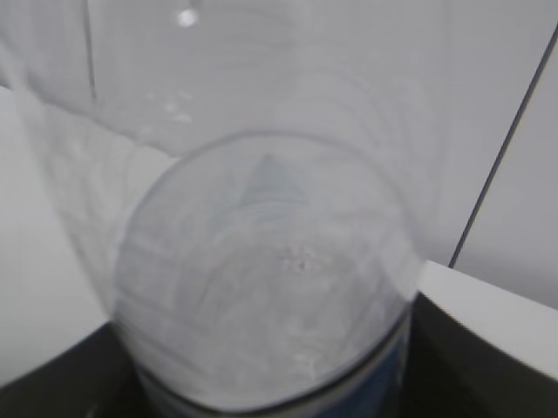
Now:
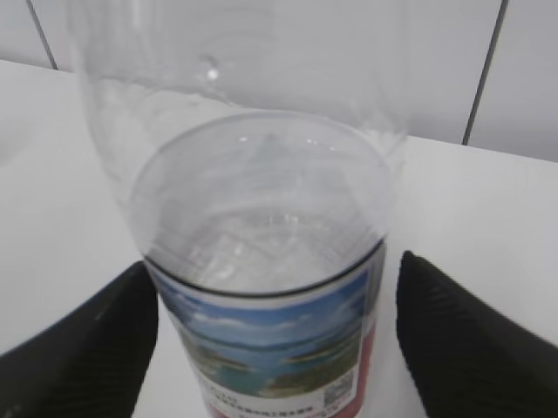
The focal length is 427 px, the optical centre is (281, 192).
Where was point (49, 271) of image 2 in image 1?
[57, 325]
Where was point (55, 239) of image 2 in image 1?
[67, 294]
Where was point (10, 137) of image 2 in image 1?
[38, 185]
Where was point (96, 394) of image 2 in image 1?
on the gripper
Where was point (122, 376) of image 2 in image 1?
on the gripper
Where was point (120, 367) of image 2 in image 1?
on the gripper
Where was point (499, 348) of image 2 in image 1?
on the gripper
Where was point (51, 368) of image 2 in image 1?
on the gripper
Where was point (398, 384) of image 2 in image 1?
out of view
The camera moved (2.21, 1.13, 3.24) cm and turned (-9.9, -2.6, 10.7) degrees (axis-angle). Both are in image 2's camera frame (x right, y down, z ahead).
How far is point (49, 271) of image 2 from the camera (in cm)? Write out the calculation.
Match in image 1: (57, 325)
Lens distortion: small
With the camera's turn undone = (57, 325) rotated by (9.9, 2.6, -10.7) degrees = (110, 280)
Disparity in x = 110 − 49 = 61 px
Pixels from centre = 110 − 281 = -171 px
Depth = (focal length × move right − pixels from centre × move ahead) ÷ disparity = (427 × 2.21 − (-171) × 3.24) ÷ 61 = (943.67 − (-554.04)) ÷ 61 = 1497.71 ÷ 61 = 24.6 cm
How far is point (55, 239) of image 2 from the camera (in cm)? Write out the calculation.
Match in image 1: (67, 294)
Lens distortion: small
With the camera's turn undone = (67, 294) rotated by (9.9, 2.6, -10.7) degrees = (112, 251)
Disparity in x = 112 − 55 = 57 px
Pixels from centre = 112 − 281 = -169 px
Depth = (focal length × move right − pixels from centre × move ahead) ÷ disparity = (427 × 2.21 − (-169) × 3.24) ÷ 57 = (943.67 − (-547.56)) ÷ 57 = 1491.23 ÷ 57 = 26.2 cm
